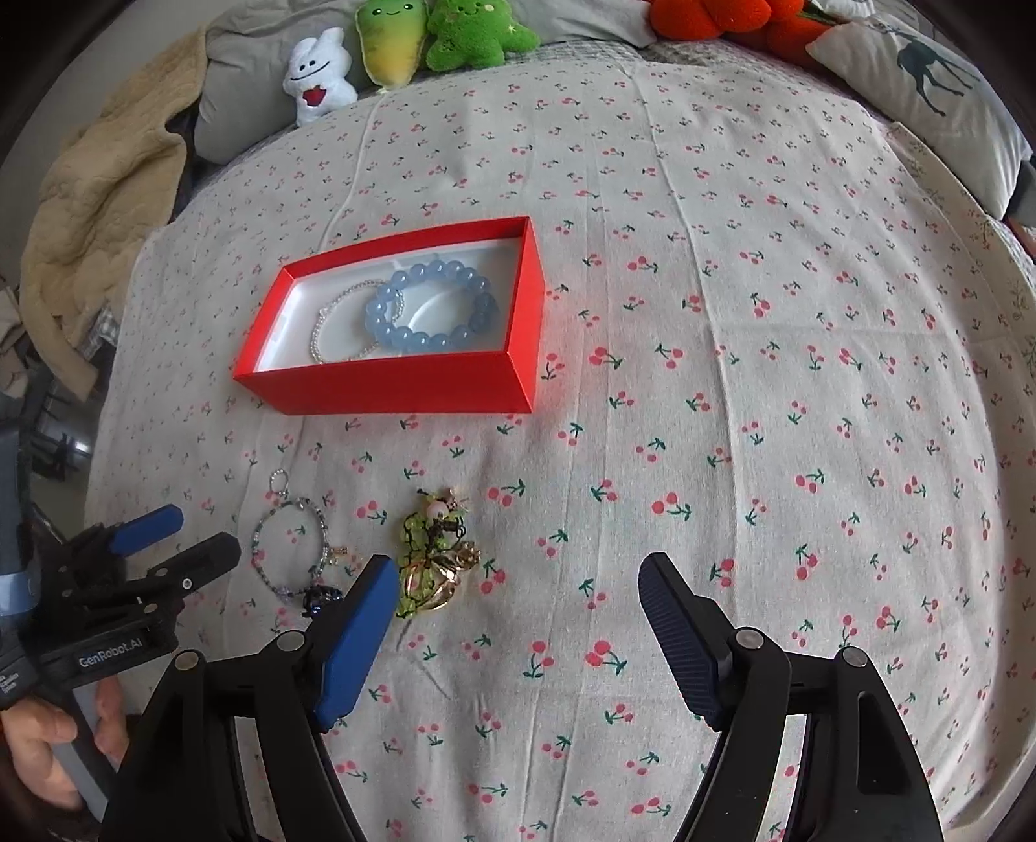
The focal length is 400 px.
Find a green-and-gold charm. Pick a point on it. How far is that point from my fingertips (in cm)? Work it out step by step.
Where the fingertips would meet: at (523, 565), depth ≈ 12.9 cm
Green-and-gold charm: at (434, 557), depth ≈ 18.2 cm
Ahead = object depth - fingertip depth = 18.2 - 12.9 = 5.3 cm
Right of the fingertips ≈ -4.2 cm
Down from the fingertips ≈ 1.2 cm
Distance = √(ahead² + right² + down²) = √(5.3² + (-4.2)² + 1.2²) = 6.9 cm
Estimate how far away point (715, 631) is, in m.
0.07
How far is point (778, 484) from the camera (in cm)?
16.6
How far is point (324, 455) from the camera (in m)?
0.22
